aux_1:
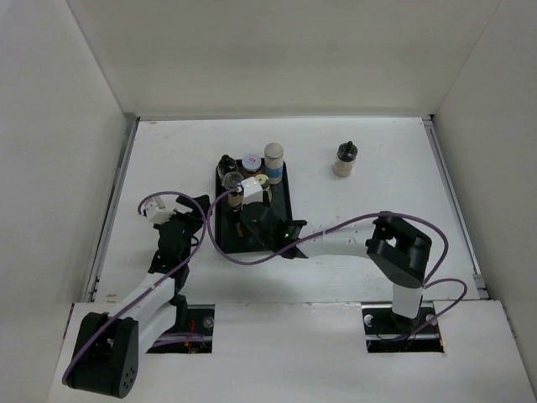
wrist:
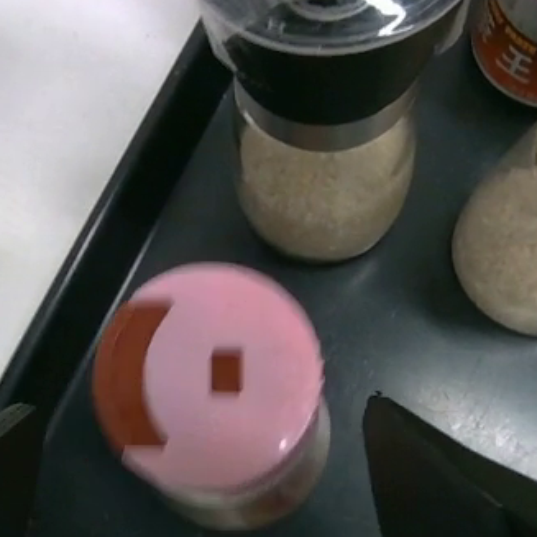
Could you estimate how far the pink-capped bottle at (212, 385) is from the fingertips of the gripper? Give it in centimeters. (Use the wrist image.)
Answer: 2.1 cm
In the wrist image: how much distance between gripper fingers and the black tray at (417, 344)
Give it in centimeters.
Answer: 11.4 cm
